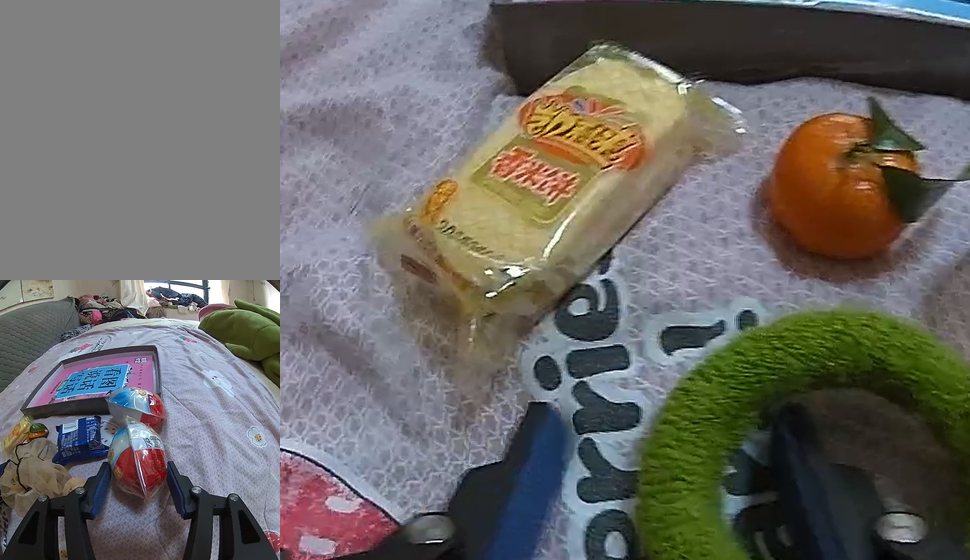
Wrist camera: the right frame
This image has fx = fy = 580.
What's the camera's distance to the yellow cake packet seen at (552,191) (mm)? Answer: 128
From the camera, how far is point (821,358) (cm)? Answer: 10.9
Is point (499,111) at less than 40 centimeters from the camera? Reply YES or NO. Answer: YES
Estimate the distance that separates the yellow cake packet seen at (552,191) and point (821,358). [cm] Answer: 6.8
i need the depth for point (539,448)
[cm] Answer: 10.6
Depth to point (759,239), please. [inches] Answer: 5.6
